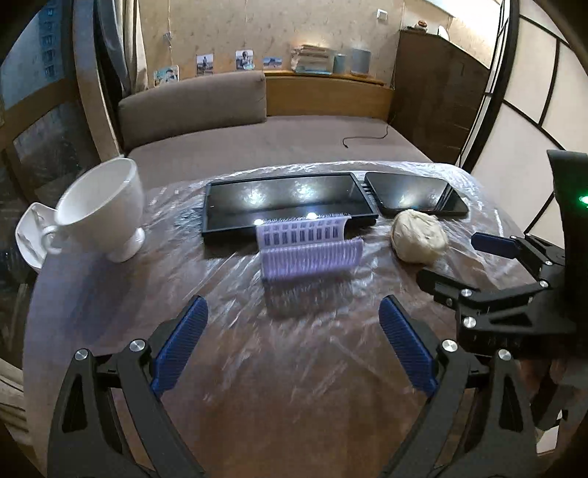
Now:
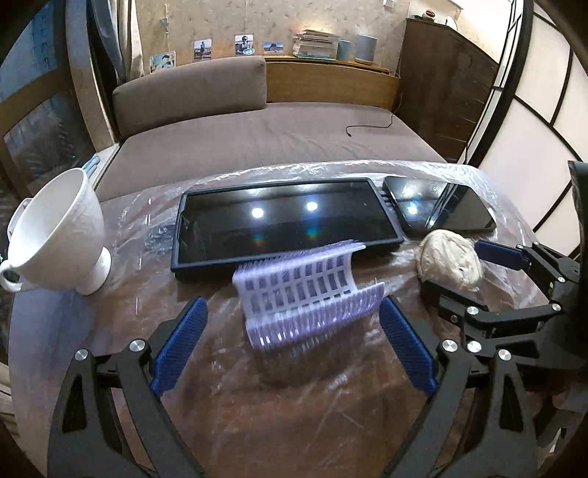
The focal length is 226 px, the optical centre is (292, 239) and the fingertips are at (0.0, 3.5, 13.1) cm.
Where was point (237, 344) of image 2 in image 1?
[250, 287]
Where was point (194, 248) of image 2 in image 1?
[219, 220]
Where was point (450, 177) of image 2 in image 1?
[426, 173]
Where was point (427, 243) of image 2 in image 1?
[397, 220]
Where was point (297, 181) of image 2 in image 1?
[295, 175]
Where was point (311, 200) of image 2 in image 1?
[307, 189]
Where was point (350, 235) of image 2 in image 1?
[338, 211]
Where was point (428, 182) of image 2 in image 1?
[405, 177]
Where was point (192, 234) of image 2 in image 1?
[216, 212]
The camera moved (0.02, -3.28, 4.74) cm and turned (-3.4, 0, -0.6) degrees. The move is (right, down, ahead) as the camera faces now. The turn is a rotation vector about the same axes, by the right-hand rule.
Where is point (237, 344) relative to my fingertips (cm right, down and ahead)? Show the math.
In image 1: (250, 287)
Lens distortion: too large to triangulate
Depth ≈ 11.2 cm
Right of the camera ≈ -3.0 cm
Down from the camera ≈ 5.8 cm
From the fingertips = (right, down, depth) − fingertips = (-3.0, 5.8, 11.2) − (0.0, 3.5, 13.1) = (-3.0, 2.3, -1.9) cm
Would the fingertips close on that exact spot? maybe
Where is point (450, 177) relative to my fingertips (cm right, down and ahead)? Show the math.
In image 1: (426, 173)
Lens distortion: too large to triangulate
Depth ≈ 22.7 cm
Right of the camera ≈ 20.0 cm
Down from the camera ≈ -7.8 cm
From the fingertips = (right, down, depth) − fingertips = (20.0, -7.8, 22.7) − (0.0, 3.5, 13.1) = (20.0, -11.3, 9.6) cm
Would the fingertips close on that exact spot? no
